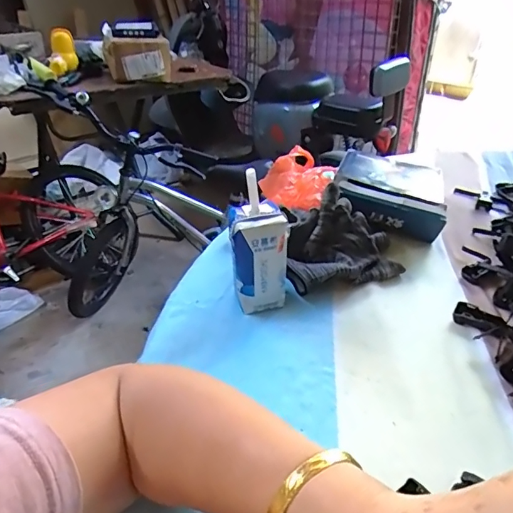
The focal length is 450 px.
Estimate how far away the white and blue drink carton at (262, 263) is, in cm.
43.4
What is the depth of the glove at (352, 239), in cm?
50.3
